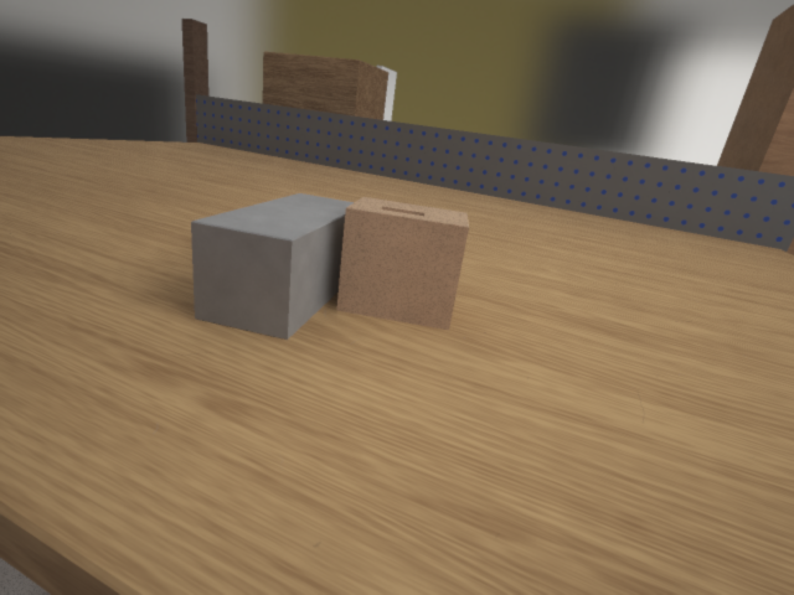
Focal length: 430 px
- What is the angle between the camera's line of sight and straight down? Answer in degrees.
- 69°.
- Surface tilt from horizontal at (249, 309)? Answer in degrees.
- 90°.
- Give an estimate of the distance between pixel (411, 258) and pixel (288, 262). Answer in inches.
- 3.5 inches.
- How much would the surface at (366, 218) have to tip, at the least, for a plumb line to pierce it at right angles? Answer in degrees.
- 89°.
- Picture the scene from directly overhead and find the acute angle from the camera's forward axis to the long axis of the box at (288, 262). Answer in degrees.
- 9°.
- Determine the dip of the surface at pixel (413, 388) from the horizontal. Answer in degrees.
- 0°.
